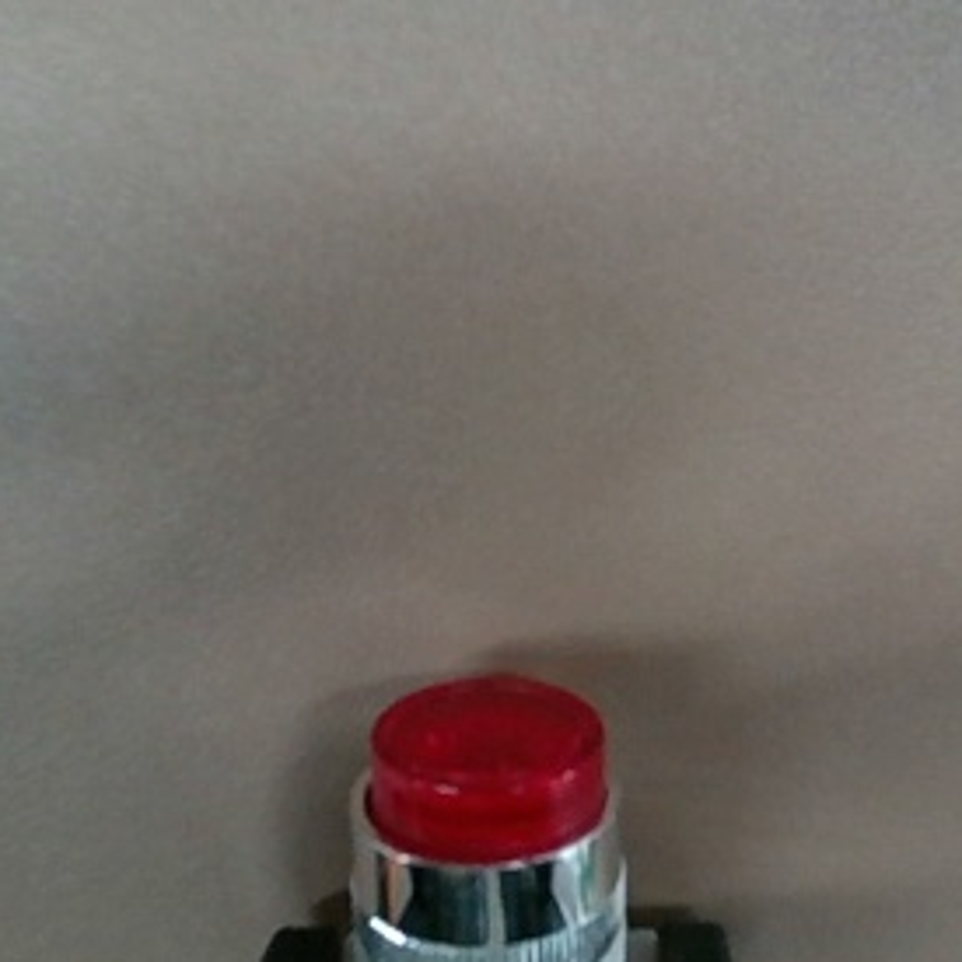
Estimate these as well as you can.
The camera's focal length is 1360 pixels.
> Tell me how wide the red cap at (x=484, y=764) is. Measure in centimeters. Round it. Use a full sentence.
The breadth of the red cap at (x=484, y=764) is about 2 cm.
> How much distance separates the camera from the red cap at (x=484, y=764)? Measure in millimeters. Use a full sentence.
The camera is separated from the red cap at (x=484, y=764) by 131 mm.
